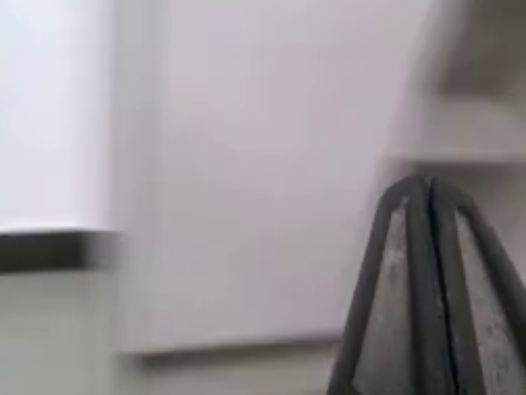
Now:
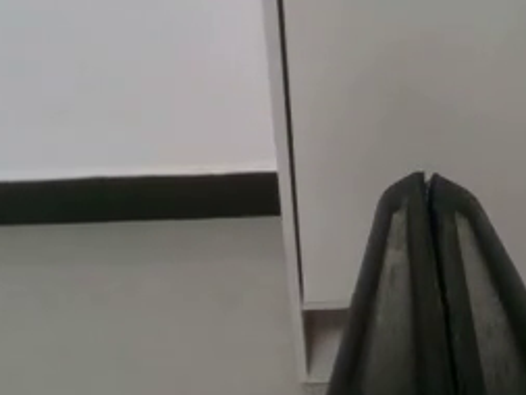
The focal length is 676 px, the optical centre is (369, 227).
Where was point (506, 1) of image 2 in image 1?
[296, 118]
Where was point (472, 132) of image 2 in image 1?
[273, 204]
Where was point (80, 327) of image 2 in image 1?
out of view
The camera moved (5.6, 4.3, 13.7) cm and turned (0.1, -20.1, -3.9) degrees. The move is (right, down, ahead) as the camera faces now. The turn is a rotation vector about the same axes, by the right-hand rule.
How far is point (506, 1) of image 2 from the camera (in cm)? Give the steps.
Match in image 1: (296, 118)
Lens distortion: small
With the camera's turn undone = (296, 118) rotated by (-0.1, 20.1, 3.9) degrees = (544, 120)
Parallax in y = 120 - 1 = 119 px
Pixels from centre = 120 - 227 = -107 px
Depth = (focal length * move down - pixels from centre * move ahead) / parallax = (676 * 4.3 - (-107) * 13.7) / 119 = (2906.8 - (-1465.9)) / 119 = 4372.7 / 119 = 36.7 cm
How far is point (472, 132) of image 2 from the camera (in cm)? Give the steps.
Match in image 1: (273, 204)
Lens distortion: small
With the camera's turn undone = (273, 204) rotated by (-0.1, 20.1, 3.9) degrees = (515, 207)
Parallax in y = 207 - 132 = 75 px
Pixels from centre = 207 - 227 = -20 px
Depth = (focal length * move down - pixels from centre * move ahead) / parallax = (676 * 4.3 - (-20) * 13.7) / 75 = (2906.8 - (-274)) / 75 = 3180.8 / 75 = 42.4 cm
